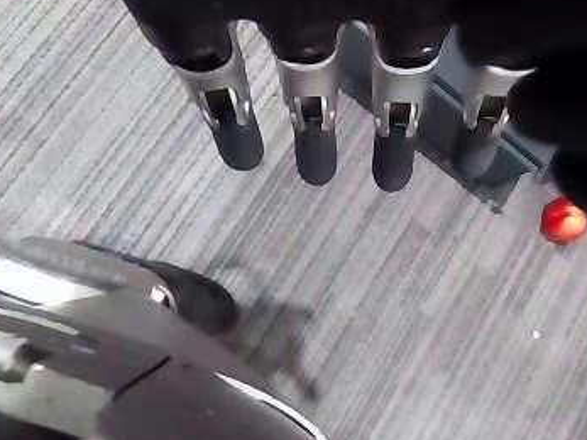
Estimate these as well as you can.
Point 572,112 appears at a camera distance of 63 mm.
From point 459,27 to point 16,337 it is 130 mm.
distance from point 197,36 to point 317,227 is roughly 511 mm
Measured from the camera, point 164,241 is 589 mm away.
